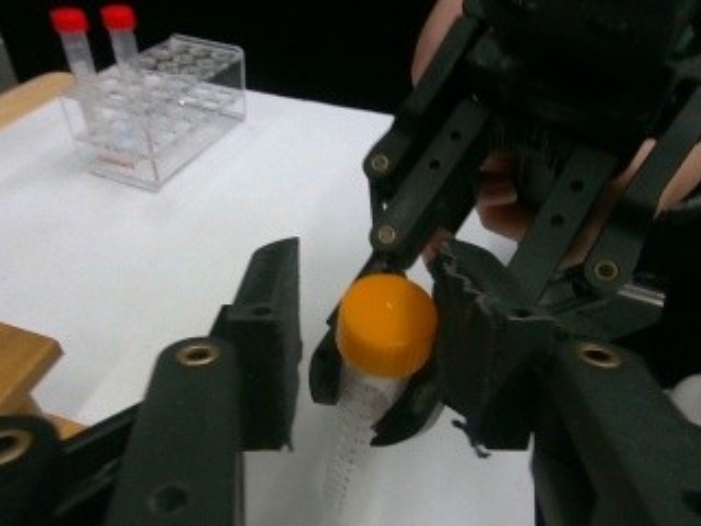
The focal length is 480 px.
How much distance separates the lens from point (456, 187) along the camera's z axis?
142mm

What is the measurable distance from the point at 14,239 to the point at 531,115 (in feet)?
1.163

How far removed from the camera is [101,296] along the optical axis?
0.299 m

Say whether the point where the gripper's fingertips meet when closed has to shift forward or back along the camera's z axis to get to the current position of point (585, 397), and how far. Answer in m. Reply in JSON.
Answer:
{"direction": "back", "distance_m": 0.053}

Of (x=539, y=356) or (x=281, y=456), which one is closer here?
(x=539, y=356)

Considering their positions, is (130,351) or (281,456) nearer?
(281,456)

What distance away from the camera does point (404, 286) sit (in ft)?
0.346

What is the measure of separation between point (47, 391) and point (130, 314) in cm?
6.3

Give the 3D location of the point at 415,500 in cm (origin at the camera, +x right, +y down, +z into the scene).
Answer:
(3.0, 11.2, 22.6)

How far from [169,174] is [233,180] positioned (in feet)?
0.180

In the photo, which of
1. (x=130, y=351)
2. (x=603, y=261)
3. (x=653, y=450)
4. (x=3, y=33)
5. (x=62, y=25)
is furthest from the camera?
(x=3, y=33)

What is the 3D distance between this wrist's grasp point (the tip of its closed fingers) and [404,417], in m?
0.031

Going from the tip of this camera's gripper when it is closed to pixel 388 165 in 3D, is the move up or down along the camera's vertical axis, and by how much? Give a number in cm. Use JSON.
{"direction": "up", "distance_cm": 3.5}

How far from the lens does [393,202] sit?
135 millimetres

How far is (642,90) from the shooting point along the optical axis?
119 mm

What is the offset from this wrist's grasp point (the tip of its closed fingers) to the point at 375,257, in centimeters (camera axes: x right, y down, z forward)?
(0.4, -0.9, 2.4)

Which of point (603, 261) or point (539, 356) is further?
point (603, 261)

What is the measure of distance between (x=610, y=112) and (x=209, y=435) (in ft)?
0.383

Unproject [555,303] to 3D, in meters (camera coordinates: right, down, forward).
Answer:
(0.049, 0.010, 0.116)

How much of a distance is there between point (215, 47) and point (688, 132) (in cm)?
44.3

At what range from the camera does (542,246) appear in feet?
0.383

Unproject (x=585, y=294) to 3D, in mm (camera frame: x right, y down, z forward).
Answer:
(55, 7, 114)

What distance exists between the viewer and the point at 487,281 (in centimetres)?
8.2

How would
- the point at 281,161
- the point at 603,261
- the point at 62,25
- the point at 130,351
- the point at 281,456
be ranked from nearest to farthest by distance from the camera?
the point at 603,261
the point at 281,456
the point at 130,351
the point at 62,25
the point at 281,161

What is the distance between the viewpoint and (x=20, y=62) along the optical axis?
1.273 m

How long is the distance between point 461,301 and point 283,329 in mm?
31

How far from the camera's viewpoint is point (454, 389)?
88mm
